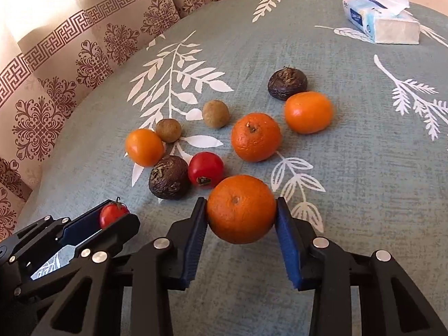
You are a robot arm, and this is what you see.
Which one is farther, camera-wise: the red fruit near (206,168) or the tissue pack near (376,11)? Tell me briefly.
The tissue pack, it's more distant.
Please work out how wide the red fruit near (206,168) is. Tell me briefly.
I'd put it at 27 mm.
